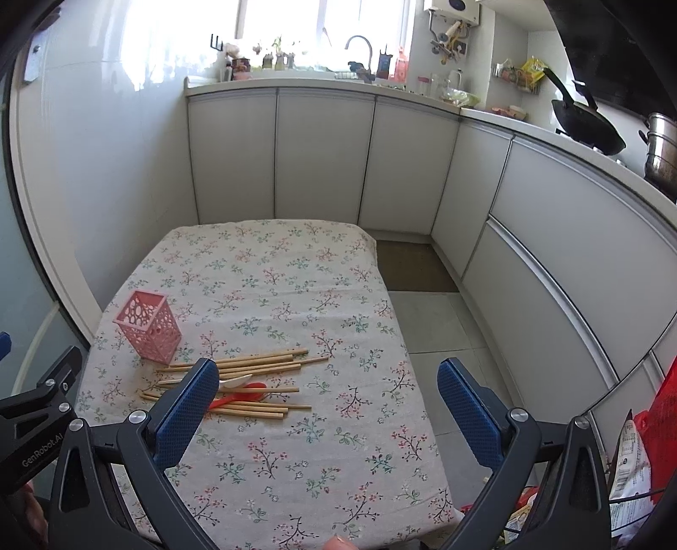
Of the spot at 260,187 and the spot at 278,389, the one farther from the camera is the spot at 260,187.
Measured from the camera, the spot at 310,70 is 1162 mm away.
The spot at 438,166 has a depth from the camera of 1055 mm.
The distance from the camera to the spot at 426,382 is 745 mm.
The range from the camera to the spot at 353,473 is 279 mm.
The distance from the spot at 353,473 to the spot at 278,389 is 163 mm.
